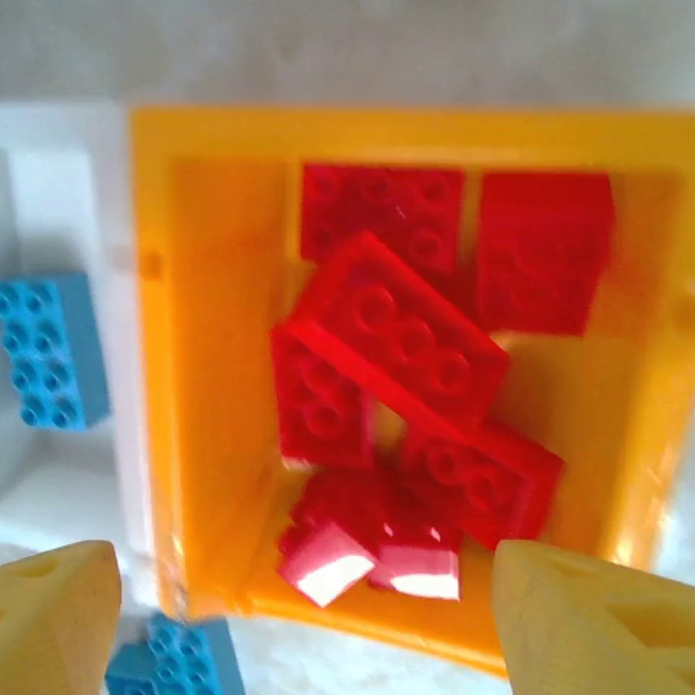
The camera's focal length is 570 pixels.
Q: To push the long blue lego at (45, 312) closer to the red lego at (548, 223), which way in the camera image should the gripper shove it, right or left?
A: right
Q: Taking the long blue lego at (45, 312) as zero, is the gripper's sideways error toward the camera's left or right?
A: right
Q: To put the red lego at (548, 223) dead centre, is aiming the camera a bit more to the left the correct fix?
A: no
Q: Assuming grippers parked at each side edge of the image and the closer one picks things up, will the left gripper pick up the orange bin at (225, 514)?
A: yes
